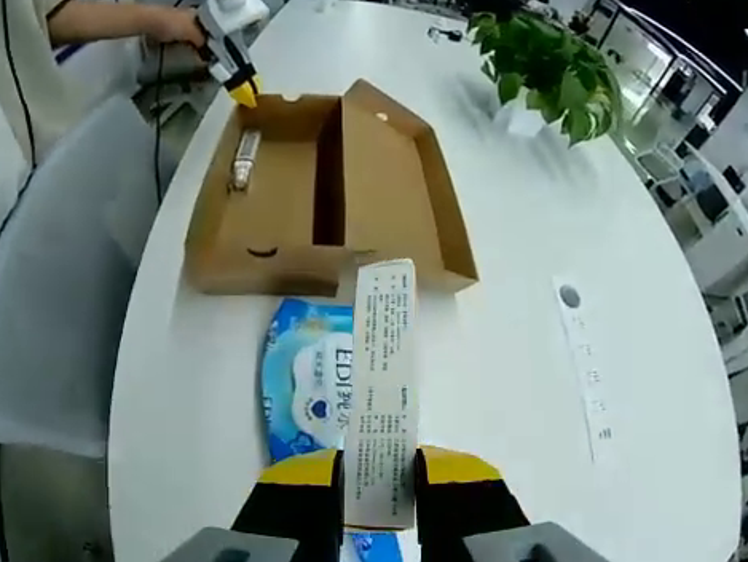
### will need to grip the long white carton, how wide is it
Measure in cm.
About 2.5 cm.

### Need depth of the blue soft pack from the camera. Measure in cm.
About 28.3 cm.

